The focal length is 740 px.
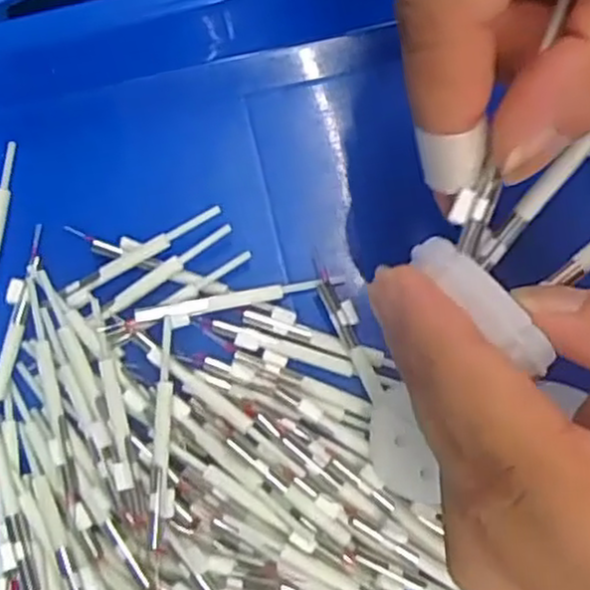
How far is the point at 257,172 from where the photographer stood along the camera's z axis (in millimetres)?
254

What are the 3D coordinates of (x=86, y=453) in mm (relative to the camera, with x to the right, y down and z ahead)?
(-64, 48, 229)

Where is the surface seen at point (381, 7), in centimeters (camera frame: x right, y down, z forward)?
(3.0, -10.0, 25.5)

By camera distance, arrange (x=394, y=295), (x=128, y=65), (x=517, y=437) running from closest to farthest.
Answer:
(x=517, y=437) < (x=394, y=295) < (x=128, y=65)

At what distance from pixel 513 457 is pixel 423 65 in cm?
7.9

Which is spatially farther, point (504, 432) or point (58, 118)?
point (58, 118)

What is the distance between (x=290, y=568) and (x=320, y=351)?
6.6 cm

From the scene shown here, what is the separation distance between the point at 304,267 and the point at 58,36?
11.0 cm

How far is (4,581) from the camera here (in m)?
0.221

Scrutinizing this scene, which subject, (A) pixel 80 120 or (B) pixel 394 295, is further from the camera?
(A) pixel 80 120

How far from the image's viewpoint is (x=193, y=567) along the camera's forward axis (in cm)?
21.4

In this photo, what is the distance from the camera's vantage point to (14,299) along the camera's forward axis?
0.241m

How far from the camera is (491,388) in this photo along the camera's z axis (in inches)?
5.37

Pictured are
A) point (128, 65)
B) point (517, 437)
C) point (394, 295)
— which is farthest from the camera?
point (128, 65)

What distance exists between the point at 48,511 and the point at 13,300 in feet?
0.221

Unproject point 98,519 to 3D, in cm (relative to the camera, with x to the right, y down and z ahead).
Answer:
(-5.8, 6.7, 22.3)

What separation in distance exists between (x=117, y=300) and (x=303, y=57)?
108 mm

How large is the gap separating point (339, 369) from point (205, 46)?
0.394 ft

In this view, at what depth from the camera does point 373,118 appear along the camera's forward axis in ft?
0.850

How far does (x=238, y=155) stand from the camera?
0.256 m

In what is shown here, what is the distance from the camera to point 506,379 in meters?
0.136

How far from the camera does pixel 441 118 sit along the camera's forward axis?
155 mm

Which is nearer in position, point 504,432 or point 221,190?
point 504,432
